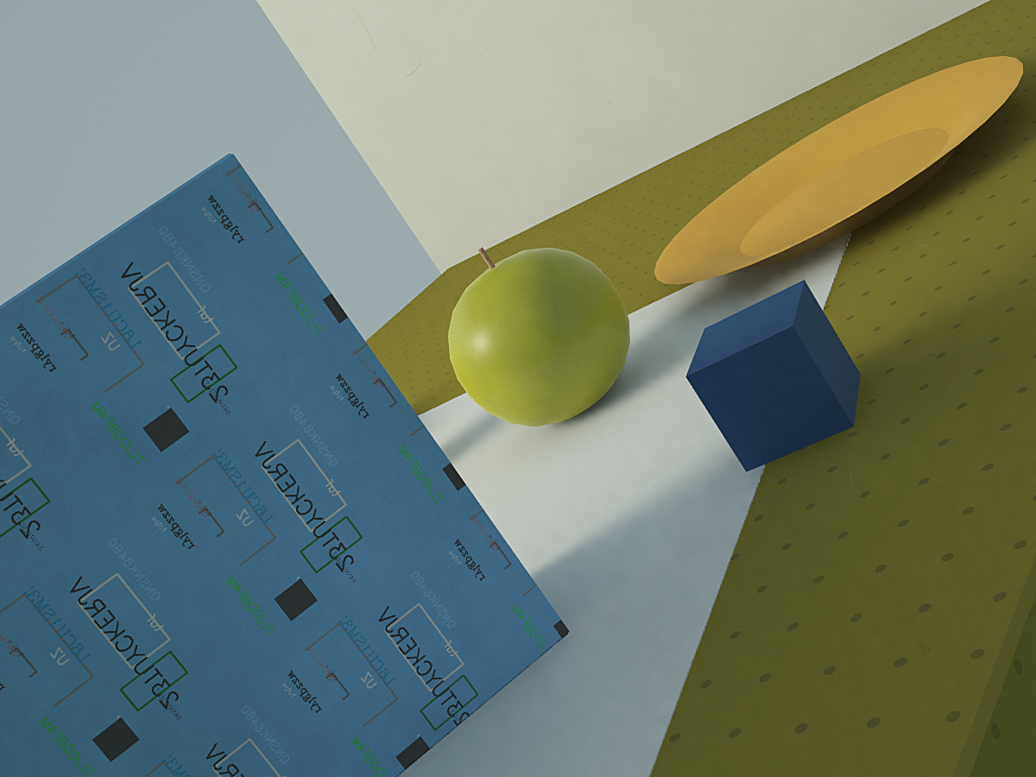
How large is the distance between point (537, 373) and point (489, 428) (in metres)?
0.111

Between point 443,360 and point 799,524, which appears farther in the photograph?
point 443,360

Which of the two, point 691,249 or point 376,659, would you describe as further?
point 691,249

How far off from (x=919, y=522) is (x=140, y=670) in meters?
0.212

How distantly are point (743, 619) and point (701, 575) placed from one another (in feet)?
0.119

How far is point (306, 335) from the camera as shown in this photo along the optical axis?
0.363 m

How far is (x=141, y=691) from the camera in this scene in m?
0.353

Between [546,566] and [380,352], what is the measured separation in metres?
0.612

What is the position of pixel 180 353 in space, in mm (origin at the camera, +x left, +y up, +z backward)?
(92, 10, -352)

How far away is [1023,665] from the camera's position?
0.888ft

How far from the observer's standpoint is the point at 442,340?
932 mm

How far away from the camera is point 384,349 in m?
1.046

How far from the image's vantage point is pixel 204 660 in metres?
0.358

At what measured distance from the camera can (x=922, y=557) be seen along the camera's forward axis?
1.041 ft

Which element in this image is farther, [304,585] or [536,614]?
[536,614]

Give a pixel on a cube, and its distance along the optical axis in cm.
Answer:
[775, 377], 40.3 cm

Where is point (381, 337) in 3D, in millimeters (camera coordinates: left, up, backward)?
(118, 44, -1110)

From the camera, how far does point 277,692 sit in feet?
1.198
